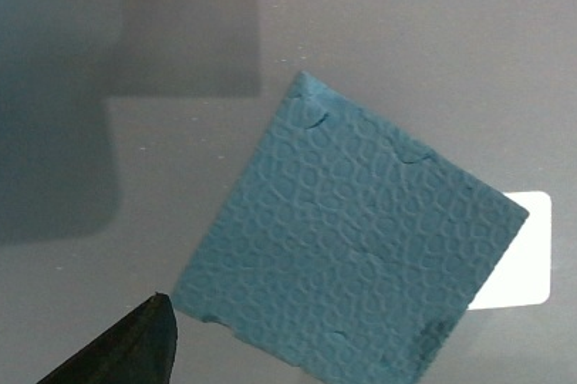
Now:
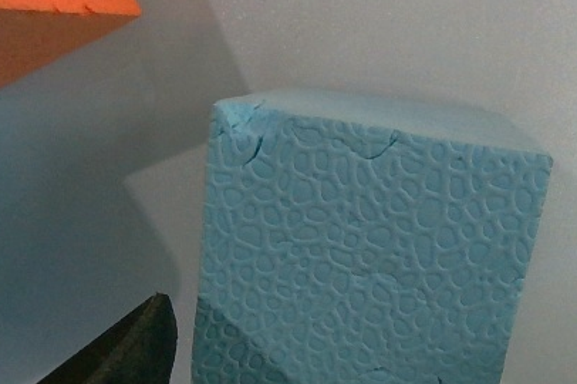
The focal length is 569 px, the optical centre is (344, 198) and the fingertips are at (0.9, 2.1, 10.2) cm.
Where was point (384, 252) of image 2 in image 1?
[384, 239]
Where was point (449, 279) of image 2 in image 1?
[424, 277]
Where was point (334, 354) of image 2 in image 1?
[309, 309]
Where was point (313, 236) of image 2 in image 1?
[334, 207]
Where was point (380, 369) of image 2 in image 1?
[340, 332]
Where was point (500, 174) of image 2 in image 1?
[492, 211]
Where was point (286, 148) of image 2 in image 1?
[345, 130]
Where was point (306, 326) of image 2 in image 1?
[295, 278]
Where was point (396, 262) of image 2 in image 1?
[390, 249]
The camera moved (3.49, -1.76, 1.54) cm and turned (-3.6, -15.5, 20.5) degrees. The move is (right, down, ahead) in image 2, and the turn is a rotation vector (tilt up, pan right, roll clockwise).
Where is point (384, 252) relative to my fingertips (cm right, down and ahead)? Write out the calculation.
Match in image 1: (384, 239)
Lens distortion: small
Corrected for the turn = (384, 239) rotated by (3.6, 15.5, -20.5) degrees = (548, 159)
Shift in x = 548 - 384 = 164 px
Pixels from centre = 548 - 344 = 204 px
Depth = (focal length * move right - pixels from centre * move ahead) / shift = (569 * 3.49 - 204 * 1.54) / 164 = (1985.81 - 314.16) / 164 = 1671.65 / 164 = 10.2 cm
Right of the camera = (x - centre x) * depth / focal length = (384 - 344) * 10.2 / 569 = 0.7 cm
Down from the camera = (y - centre y) * depth / focal length = (252 - 198) * 10.2 / 569 = 1.0 cm
Offset = (right, down, depth) - fingertips = (0.7, 1.0, 10.2) - (0.9, 2.1, 10.2) = (-0.2, -1.1, 0.0) cm
Would the fingertips close on that exact spot? maybe
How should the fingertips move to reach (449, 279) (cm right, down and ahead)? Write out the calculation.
Match in image 1: (424, 277)
Lens distortion: small
Corrected for the turn = (424, 277) rotated by (3.6, 15.5, -20.5) degrees = (606, 182)
Shift in x = 606 - 449 = 157 px
Pixels from centre = 606 - 344 = 262 px
Depth = (focal length * move right - pixels from centre * move ahead) / shift = (569 * 3.49 - 262 * 1.54) / 157 = (1985.81 - 403.48) / 157 = 1582.33 / 157 = 10.1 cm
Right of the camera = (x - centre x) * depth / focal length = (449 - 344) * 10.1 / 569 = 1.9 cm
Down from the camera = (y - centre y) * depth / focal length = (279 - 198) * 10.1 / 569 = 1.4 cm
Offset = (right, down, depth) - fingertips = (1.9, 1.4, 10.1) - (0.9, 2.1, 10.2) = (1.0, -0.7, -0.1) cm
Would the fingertips close on that exact spot? yes
